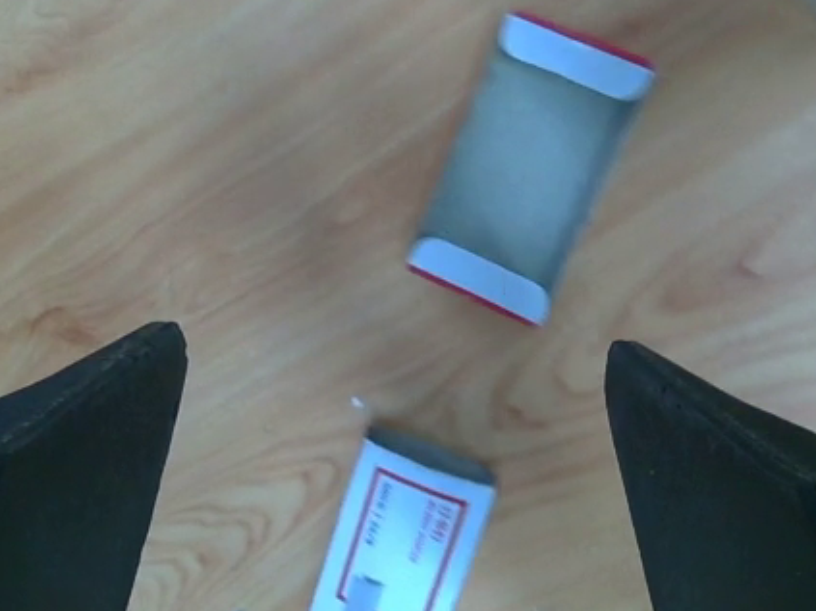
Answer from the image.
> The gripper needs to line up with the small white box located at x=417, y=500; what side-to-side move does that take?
Compared with the fingertips, the small white box located at x=417, y=500 sits off to the side by 0.7 centimeters to the right.
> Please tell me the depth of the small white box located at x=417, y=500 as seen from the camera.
The camera's distance to the small white box located at x=417, y=500 comes out to 20.3 centimeters.
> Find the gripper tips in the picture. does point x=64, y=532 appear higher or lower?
In the picture, point x=64, y=532 appears lower than the gripper tips.
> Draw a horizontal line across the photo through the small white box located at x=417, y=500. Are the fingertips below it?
No.
